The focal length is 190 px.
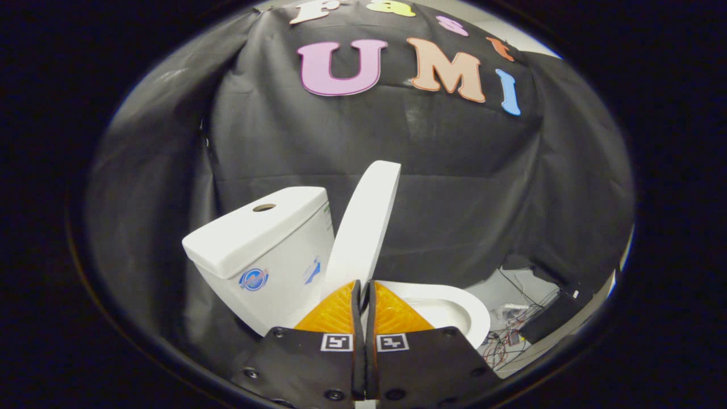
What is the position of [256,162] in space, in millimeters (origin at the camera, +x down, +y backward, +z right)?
(-195, -538, -383)

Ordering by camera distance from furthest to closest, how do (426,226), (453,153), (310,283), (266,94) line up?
(426,226) → (453,153) → (266,94) → (310,283)

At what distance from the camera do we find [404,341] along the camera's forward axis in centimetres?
6.2

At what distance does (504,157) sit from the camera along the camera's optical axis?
66.4 cm

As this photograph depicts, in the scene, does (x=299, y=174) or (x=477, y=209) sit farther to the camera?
(x=477, y=209)

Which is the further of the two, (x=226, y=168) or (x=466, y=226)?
(x=466, y=226)

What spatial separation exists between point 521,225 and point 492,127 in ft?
2.42

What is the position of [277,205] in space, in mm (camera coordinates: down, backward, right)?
(-15, -334, -176)

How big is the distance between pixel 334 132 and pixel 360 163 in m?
0.15

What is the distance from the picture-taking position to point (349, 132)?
1.838 feet

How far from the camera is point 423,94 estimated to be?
0.51 meters

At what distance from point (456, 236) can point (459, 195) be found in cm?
22.3

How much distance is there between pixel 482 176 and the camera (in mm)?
694

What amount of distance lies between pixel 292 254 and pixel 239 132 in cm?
54.5

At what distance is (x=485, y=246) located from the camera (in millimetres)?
845

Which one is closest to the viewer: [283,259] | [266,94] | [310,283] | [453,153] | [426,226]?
[283,259]

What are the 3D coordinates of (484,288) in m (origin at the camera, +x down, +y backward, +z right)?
(0.527, -0.873, 0.706)

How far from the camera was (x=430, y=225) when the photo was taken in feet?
2.43

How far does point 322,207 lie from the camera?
17.14 inches

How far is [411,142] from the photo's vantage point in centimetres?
59.6

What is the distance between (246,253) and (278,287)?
0.10 m

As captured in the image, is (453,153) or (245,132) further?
(453,153)

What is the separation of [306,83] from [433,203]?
0.70 metres
